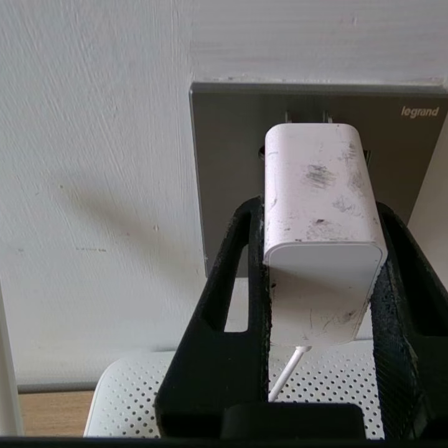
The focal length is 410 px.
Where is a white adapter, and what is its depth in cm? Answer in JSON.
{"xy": [317, 186], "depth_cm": 10.7}
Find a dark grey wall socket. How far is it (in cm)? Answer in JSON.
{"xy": [416, 150], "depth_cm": 14.8}
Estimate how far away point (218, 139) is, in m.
0.139
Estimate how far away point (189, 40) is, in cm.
12.4
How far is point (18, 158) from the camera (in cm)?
14.7
